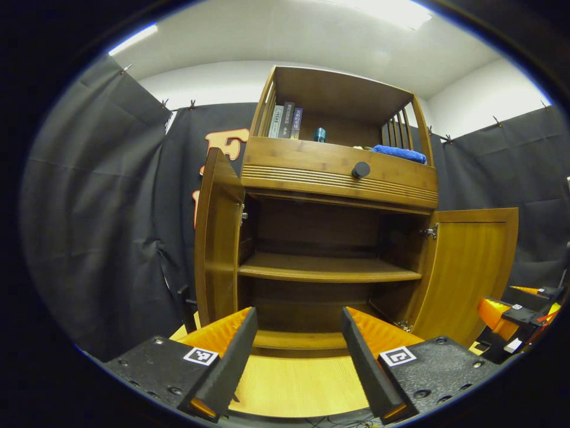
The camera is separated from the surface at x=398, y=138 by 681 mm.
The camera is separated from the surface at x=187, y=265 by 1001 mm.
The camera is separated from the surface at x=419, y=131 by 487 mm.
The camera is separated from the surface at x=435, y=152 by 924 mm.
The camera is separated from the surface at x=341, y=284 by 812 mm.
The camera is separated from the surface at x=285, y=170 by 436 mm.
